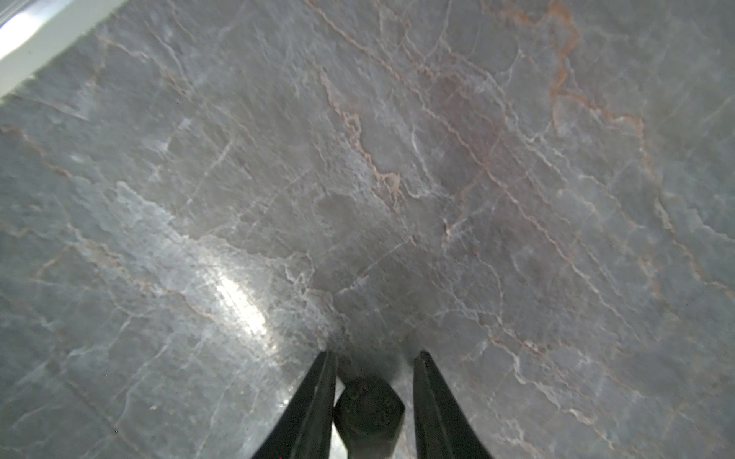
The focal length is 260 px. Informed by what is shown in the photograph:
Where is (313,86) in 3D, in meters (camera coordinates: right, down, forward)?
(-0.020, -0.044, 0.088)

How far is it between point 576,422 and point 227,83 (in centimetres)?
18.5

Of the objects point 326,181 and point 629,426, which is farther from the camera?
point 629,426

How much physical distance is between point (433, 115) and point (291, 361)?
0.100m

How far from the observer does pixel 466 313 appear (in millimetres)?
101

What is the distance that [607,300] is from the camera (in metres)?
0.105

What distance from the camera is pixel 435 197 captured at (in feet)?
0.313

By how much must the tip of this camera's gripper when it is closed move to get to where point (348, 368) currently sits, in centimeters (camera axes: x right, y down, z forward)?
(-0.8, 0.2, 0.4)

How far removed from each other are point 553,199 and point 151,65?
149 mm

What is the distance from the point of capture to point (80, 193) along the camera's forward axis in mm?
85

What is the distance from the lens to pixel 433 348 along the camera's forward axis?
10.1 centimetres

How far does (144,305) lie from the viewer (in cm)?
9.0

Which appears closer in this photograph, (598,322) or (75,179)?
(75,179)

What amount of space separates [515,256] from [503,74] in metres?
0.064

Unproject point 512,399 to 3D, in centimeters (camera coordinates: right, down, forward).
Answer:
(5.8, 6.9, 10.6)

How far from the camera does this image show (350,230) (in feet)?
0.308

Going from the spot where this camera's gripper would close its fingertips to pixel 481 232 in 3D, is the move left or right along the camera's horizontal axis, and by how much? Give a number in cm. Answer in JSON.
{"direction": "right", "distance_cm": 4.3}

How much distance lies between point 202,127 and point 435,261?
0.093 m

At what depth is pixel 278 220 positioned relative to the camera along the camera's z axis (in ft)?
0.300

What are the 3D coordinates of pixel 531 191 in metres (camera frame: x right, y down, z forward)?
(0.061, -0.011, 0.098)

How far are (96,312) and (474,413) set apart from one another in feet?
0.476

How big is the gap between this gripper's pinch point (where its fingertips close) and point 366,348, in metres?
0.007

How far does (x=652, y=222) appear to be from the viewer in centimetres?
10.4

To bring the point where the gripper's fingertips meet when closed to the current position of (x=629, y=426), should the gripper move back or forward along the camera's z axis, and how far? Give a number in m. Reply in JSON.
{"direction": "forward", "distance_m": 0.018}
